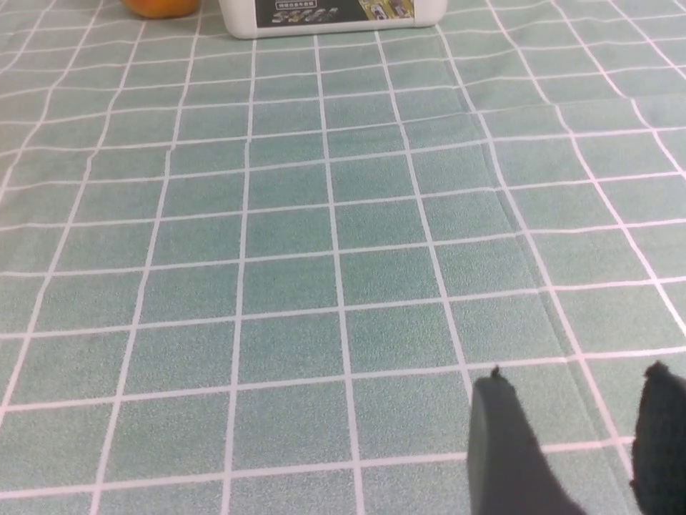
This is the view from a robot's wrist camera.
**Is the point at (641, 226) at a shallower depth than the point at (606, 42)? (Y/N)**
Y.

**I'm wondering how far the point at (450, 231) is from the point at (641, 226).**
About 8.9 cm.

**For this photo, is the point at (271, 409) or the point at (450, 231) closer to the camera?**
The point at (271, 409).

